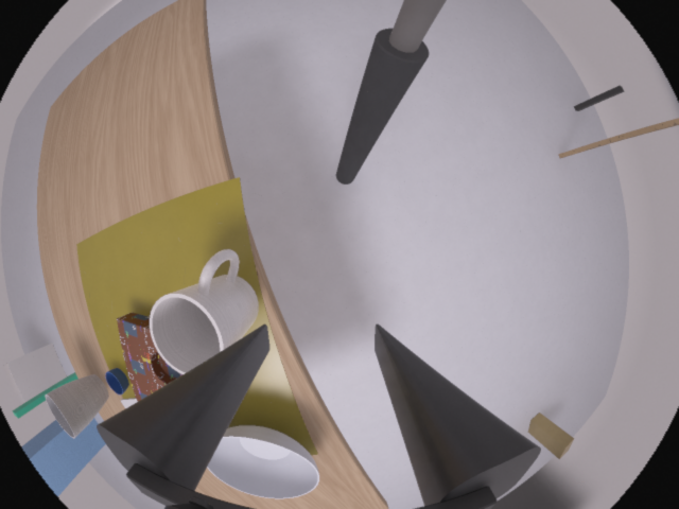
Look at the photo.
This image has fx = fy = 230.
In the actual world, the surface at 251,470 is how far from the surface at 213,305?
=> 34.0 centimetres
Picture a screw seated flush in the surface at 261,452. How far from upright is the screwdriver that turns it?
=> 1 deg
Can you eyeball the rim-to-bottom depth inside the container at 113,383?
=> 2.2 centimetres
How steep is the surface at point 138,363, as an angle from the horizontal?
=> 0 deg
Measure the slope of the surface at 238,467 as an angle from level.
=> 51 deg
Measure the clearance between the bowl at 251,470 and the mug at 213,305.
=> 12.1 centimetres
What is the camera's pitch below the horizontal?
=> 84 deg
